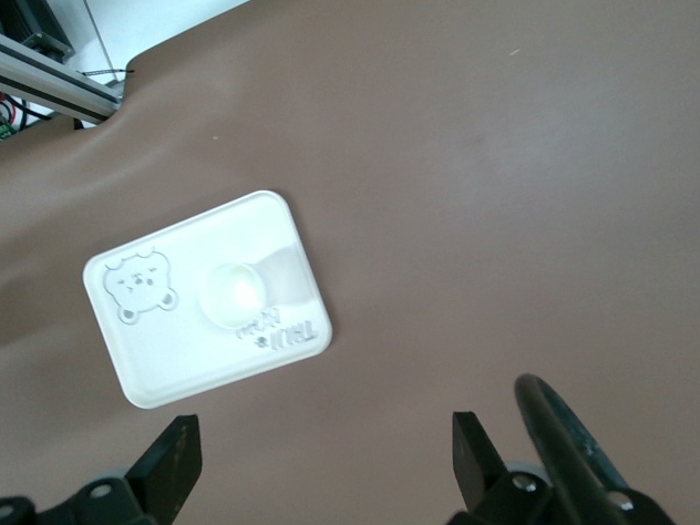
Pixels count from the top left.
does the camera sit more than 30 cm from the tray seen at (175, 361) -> Yep
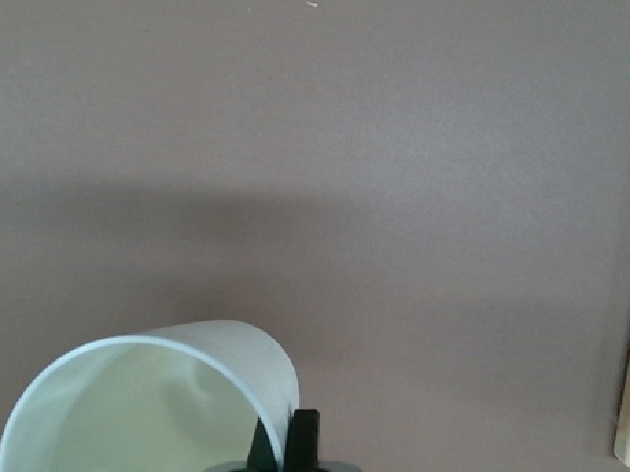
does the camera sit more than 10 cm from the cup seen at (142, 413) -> Yep
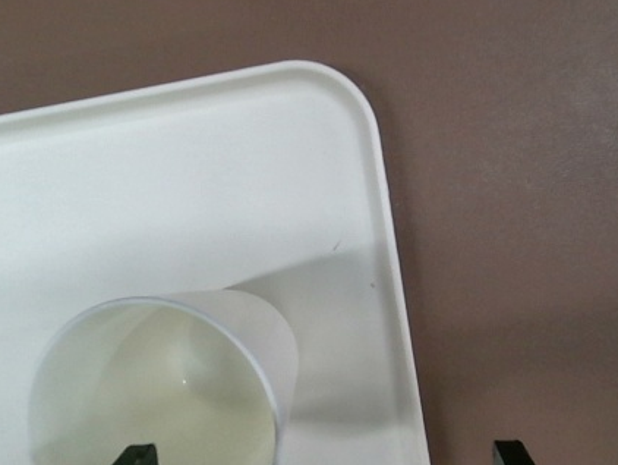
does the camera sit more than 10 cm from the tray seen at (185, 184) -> Yep
